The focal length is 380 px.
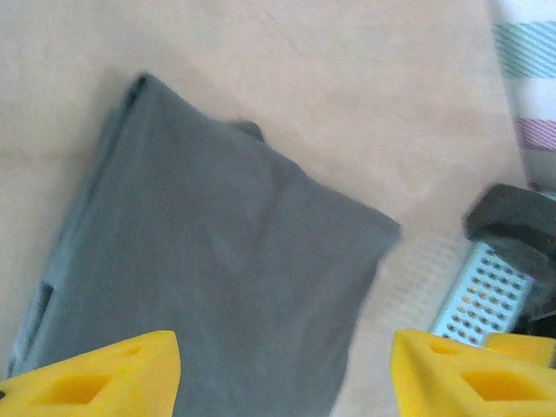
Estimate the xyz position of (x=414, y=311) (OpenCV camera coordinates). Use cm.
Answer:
(17.3, 13.0, 47.2)

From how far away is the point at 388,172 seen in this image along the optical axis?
33.6cm

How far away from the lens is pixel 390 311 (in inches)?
16.86

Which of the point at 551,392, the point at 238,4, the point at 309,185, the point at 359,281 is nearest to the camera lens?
the point at 551,392

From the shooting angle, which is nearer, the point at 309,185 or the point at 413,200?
the point at 309,185

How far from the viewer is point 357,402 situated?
0.447m

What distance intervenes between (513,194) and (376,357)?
279 millimetres

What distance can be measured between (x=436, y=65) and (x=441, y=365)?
328 mm

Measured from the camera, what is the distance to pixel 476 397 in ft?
0.198

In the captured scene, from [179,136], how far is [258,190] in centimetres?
5.8

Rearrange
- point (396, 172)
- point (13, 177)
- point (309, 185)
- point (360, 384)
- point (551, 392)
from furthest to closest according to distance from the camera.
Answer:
1. point (360, 384)
2. point (396, 172)
3. point (309, 185)
4. point (13, 177)
5. point (551, 392)

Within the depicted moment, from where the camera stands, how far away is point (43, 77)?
0.503ft

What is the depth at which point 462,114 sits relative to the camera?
39.4cm

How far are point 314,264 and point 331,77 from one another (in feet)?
0.424

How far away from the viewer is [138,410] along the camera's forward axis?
7.0cm

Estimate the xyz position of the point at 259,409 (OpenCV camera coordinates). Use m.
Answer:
(-0.012, 0.138, 0.255)

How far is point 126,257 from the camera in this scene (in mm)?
181

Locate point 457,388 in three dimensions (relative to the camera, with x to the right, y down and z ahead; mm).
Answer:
(31, 31, 63)

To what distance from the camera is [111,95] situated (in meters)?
0.172

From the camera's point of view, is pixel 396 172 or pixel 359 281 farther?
pixel 396 172

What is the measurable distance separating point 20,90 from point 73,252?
0.071 meters

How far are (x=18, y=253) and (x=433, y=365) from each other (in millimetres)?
174

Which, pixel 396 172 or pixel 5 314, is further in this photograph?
pixel 396 172
